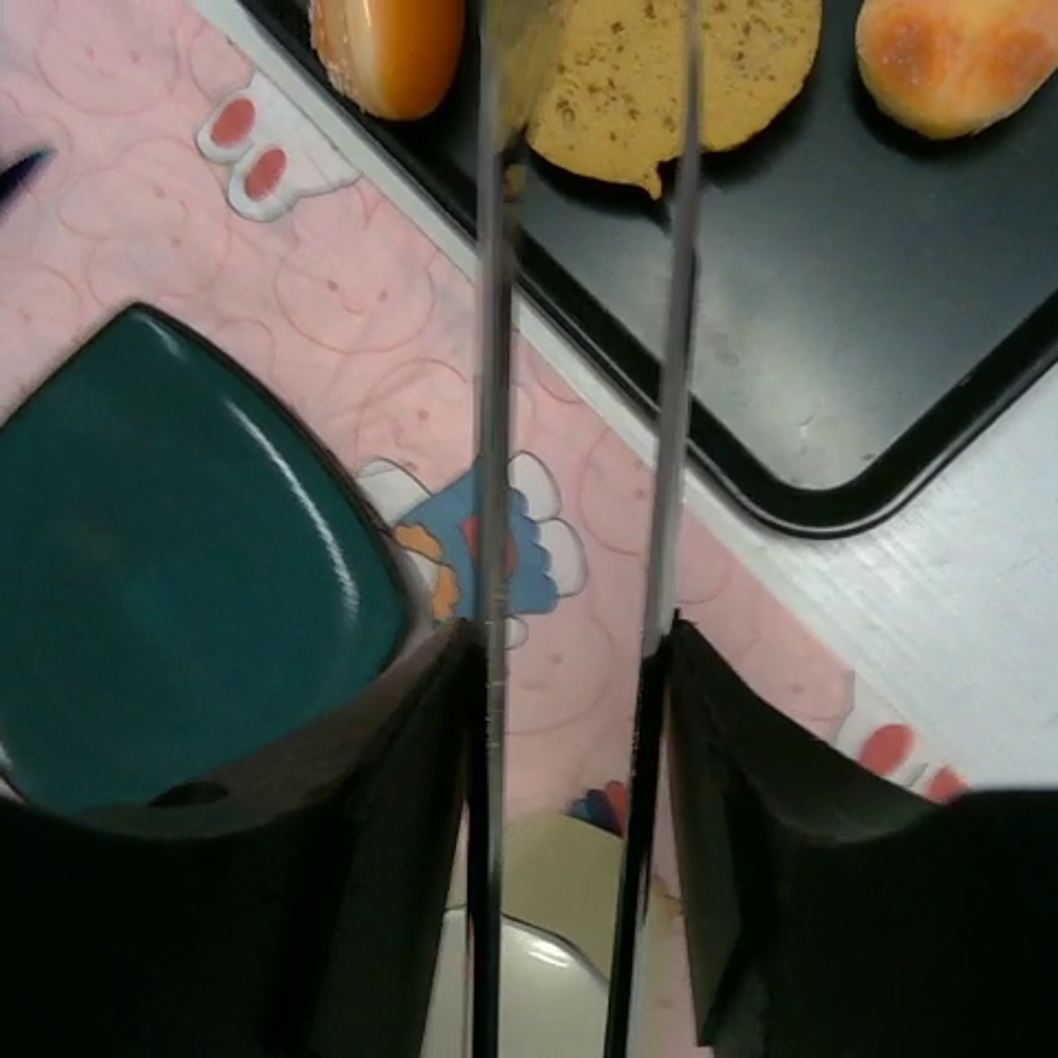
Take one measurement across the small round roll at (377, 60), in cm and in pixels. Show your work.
Real size ≈ 4.7 cm
Edge pixels: (322, 60), (457, 60)
Size in pixels = 457 - 322 = 135 px
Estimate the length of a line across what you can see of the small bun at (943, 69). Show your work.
Real size ≈ 5.9 cm
Edge pixels: (860, 69), (1054, 69)
Size in pixels = 1054 - 860 = 194 px
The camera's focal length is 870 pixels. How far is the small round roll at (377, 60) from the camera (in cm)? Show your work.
Distance from the camera = focal length · real size / size in pixels = 870 · 4.7 / 135 = 30.3 cm
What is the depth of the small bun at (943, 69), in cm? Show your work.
Distance from the camera = focal length · real size / size in pixels = 870 · 5.9 / 194 = 26.5 cm
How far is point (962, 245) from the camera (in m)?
0.298
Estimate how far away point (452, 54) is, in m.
0.308
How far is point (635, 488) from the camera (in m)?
0.317
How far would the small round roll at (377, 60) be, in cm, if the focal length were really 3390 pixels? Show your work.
Distance from the camera = focal length · real size / size in pixels = 3390 · 4.7 / 135 = 118.0 cm
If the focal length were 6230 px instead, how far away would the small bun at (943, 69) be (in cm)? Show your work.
Distance from the camera = focal length · real size / size in pixels = 6230 · 5.9 / 194 = 189.5 cm
